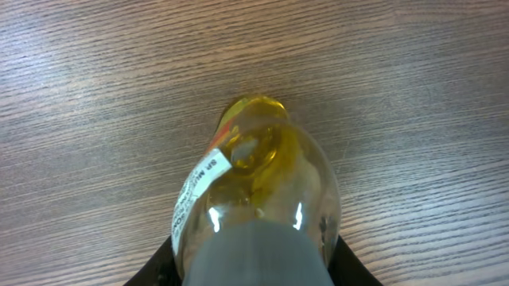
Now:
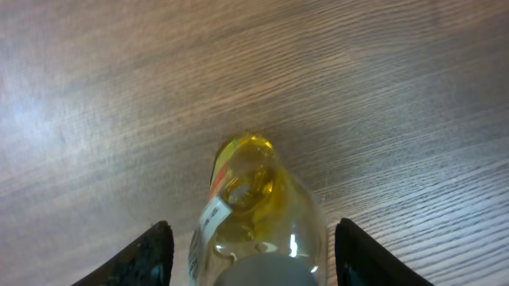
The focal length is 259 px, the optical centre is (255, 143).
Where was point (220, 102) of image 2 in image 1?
[247, 51]
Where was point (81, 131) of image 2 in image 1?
[90, 62]
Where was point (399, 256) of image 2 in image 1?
[402, 238]
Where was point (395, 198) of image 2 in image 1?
[410, 180]
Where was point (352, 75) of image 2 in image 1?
[393, 41]
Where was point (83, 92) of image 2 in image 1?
[96, 17]
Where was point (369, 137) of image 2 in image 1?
[397, 113]
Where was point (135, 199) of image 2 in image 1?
[142, 145]
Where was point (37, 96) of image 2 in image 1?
[43, 14]
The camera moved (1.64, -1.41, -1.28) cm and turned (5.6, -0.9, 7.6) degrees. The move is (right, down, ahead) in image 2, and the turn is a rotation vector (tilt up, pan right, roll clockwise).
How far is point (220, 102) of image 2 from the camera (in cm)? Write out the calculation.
In image 1: (247, 51)
Lens distortion: small
With the camera's turn undone = (247, 51) rotated by (-5.6, 0.9, -7.6) degrees = (241, 80)
Disparity in y = 80 - 102 = -22 px
Pixels from centre = 80 - 143 = -63 px
Depth = (focal length * move down - pixels from centre * move ahead) / disparity = (259 * (-1.41) - (-63) * (-1.28)) / (-22) = (-365.19 - 80.64) / (-22) = -445.83 / (-22) = 20.3 cm
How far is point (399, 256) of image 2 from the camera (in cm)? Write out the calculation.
In image 1: (402, 238)
Lens distortion: small
With the camera's turn undone = (402, 238) rotated by (-5.6, 0.9, -7.6) degrees = (427, 247)
Disparity in x = 427 - 399 = 28 px
Pixels from centre = 427 - 255 = 172 px
Depth = (focal length * move right - pixels from centre * move ahead) / disparity = (259 * 1.64 - 172 * (-1.28)) / 28 = (424.76 - (-220.16)) / 28 = 644.92 / 28 = 23.0 cm
